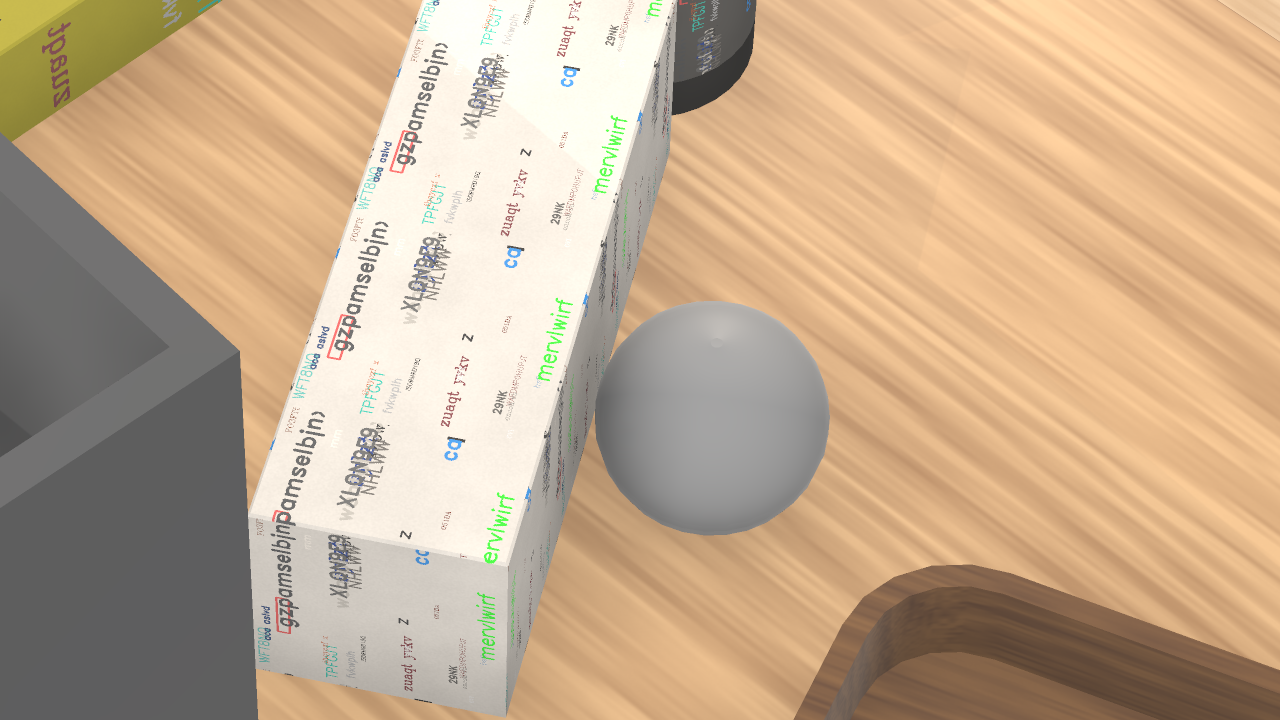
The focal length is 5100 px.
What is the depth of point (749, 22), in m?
1.563
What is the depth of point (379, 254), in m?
1.433
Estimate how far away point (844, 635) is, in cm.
139.9
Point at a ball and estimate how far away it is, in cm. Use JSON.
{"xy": [712, 417], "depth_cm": 141.4}
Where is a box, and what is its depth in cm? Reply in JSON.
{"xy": [462, 348], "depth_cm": 141.2}
